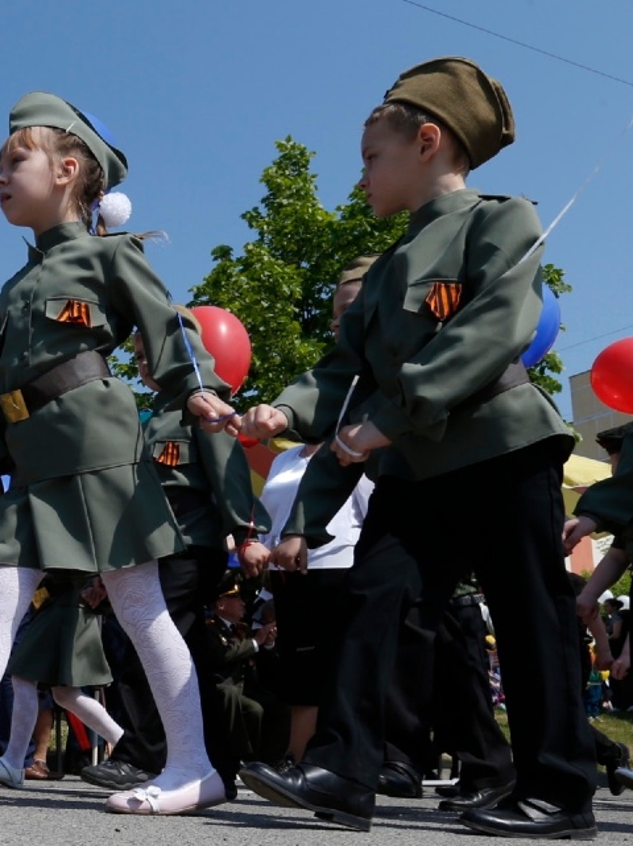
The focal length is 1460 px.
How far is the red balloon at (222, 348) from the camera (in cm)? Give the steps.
Endpoints: (200, 305), (236, 392)
Physical size ≈ 42.2 cm
Apparent size = √((236 − 200)² + (392 − 305)²) = 94 px
Depth = focal length × physical size ÷ apparent size = 1460 × 42.2 ÷ 94 = 655.4 cm
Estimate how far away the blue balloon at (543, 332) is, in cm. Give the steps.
Endpoints: (552, 290), (527, 369)
Physical size ≈ 37.3 cm
Apparent size = √((552 − 527)² + (369 − 290)²) = 83 px
Depth = focal length × physical size ÷ apparent size = 1460 × 37.3 ÷ 83 = 656.1 cm
